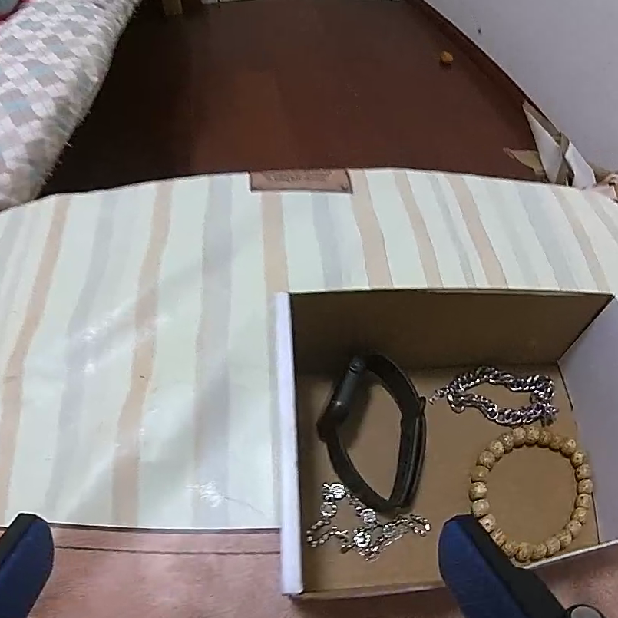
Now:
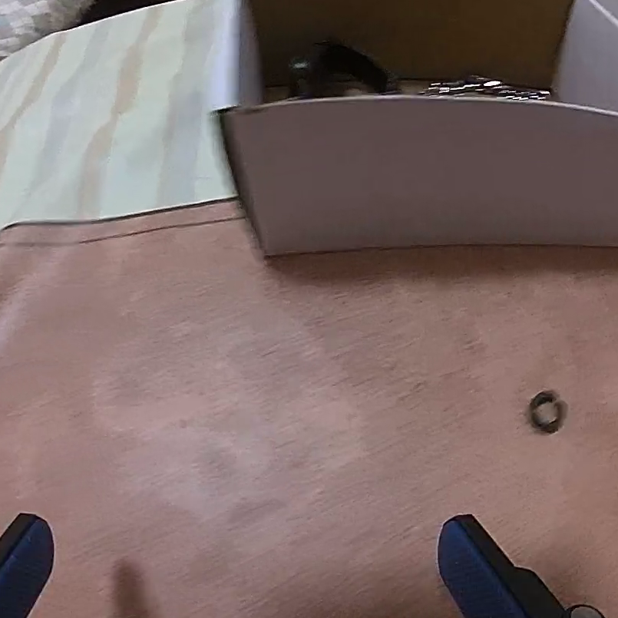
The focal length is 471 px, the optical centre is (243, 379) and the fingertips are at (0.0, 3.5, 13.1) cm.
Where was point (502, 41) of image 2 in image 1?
[524, 337]
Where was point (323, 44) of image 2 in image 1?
[358, 364]
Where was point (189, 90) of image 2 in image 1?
[213, 374]
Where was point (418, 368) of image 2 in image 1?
out of view
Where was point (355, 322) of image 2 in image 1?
out of view
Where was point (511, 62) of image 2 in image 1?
[526, 347]
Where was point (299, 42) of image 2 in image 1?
[335, 354]
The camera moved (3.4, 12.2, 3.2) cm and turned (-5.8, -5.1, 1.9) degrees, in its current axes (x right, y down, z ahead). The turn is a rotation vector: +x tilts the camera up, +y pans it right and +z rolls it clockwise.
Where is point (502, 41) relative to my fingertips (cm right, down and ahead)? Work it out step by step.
Same point in image 1: (524, 337)
Lens distortion: too large to triangulate
Depth ≈ 16.3 cm
Right of the camera ≈ 13.0 cm
Down from the camera ≈ -17.0 cm
From the fingertips = (right, down, depth) − fingertips = (13.0, -17.0, 16.3) − (0.0, 3.5, 13.1) = (13.0, -20.5, 3.2) cm
Between the fingers? no
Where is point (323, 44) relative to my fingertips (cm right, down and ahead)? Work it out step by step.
Same point in image 1: (358, 364)
Lens distortion: too large to triangulate
Depth ≈ 17.5 cm
Right of the camera ≈ 3.7 cm
Down from the camera ≈ -15.5 cm
From the fingertips = (right, down, depth) − fingertips = (3.7, -15.5, 17.5) − (0.0, 3.5, 13.1) = (3.7, -19.0, 4.4) cm
Between the fingers? no
